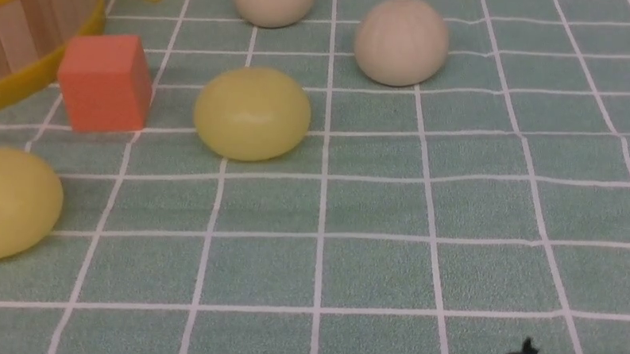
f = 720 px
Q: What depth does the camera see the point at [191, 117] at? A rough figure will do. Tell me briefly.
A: That's 38 centimetres.
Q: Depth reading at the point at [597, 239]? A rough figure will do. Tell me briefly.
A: It's 30 centimetres away.
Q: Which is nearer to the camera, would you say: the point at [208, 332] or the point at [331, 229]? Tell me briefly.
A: The point at [208, 332] is nearer.
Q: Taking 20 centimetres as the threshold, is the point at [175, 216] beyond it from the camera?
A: yes
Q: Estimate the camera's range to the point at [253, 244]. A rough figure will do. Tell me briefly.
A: 31 centimetres or so.
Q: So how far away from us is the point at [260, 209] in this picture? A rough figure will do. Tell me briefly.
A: Looks like 32 centimetres.
